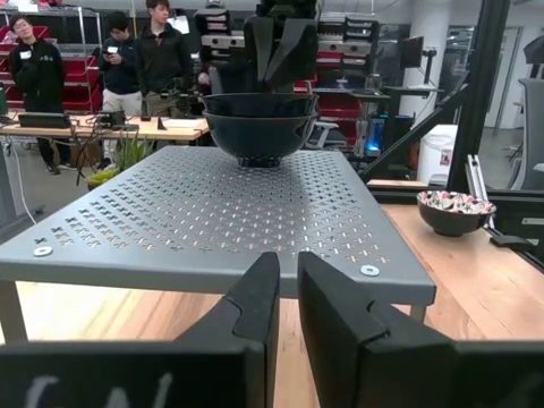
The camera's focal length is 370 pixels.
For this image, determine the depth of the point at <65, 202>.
Roughly 120.7 inches from the viewpoint.
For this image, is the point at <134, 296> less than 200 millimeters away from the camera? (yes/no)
No.
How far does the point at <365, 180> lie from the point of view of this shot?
The depth is 29.4 inches.
